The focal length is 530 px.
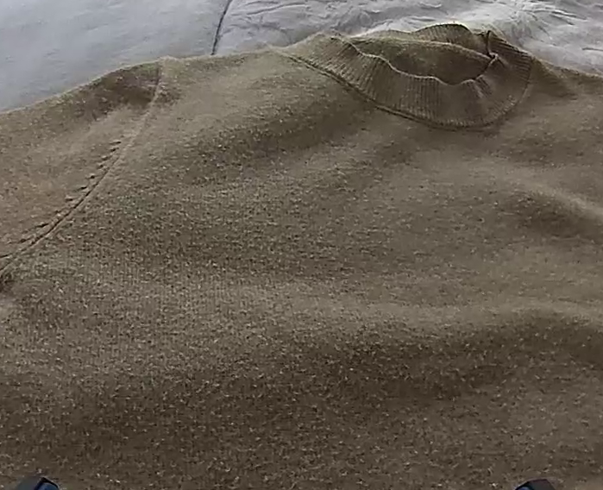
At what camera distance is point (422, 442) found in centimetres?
17.3

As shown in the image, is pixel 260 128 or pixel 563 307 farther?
pixel 260 128

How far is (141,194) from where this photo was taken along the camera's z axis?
0.23 metres

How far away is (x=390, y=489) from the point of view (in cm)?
16.2

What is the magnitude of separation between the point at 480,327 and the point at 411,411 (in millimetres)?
45

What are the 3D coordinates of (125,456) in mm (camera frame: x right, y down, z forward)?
(-59, 70, 161)

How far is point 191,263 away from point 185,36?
8.38 inches

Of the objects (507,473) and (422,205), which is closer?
(507,473)

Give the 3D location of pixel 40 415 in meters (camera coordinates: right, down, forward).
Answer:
(-0.093, 0.058, 0.165)

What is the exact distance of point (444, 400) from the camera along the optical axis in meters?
0.18

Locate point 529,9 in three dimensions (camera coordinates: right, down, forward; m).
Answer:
(0.185, -0.199, 0.380)

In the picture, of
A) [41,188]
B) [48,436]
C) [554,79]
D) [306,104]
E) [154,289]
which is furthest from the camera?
[554,79]

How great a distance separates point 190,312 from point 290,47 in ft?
0.66

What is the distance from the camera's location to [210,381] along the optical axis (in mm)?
180

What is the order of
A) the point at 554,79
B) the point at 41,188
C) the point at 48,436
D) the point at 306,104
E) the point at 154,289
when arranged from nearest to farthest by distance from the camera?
the point at 48,436
the point at 154,289
the point at 41,188
the point at 306,104
the point at 554,79

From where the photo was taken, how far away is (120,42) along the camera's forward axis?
0.35m

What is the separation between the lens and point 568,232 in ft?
0.79

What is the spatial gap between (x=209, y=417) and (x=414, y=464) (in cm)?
7.3

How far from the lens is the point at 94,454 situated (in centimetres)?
16.0

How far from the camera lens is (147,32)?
1.169ft

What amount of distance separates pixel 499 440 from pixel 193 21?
0.34 metres

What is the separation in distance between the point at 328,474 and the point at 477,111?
0.23 meters

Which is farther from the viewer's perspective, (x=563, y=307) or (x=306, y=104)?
(x=306, y=104)
